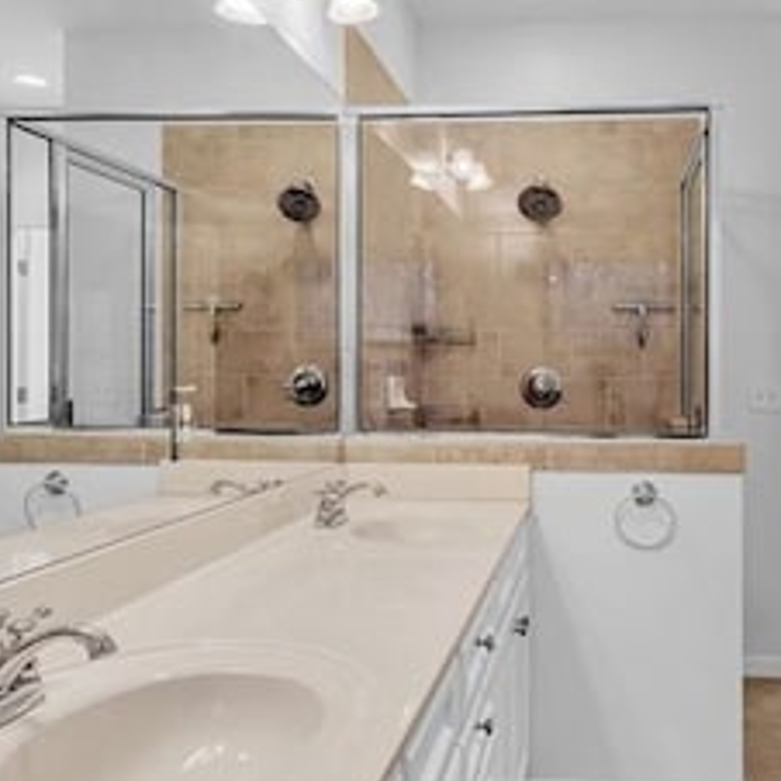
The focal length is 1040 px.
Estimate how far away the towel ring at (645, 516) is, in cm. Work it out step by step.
Opposite edges: (646, 479), (646, 552)
Real size ≈ 20.2 cm
Size in the image = 552 - 479 = 73 px
Depth = focal length · real size / size in the image = 1040 · 20.2 / 73 = 287.8 cm
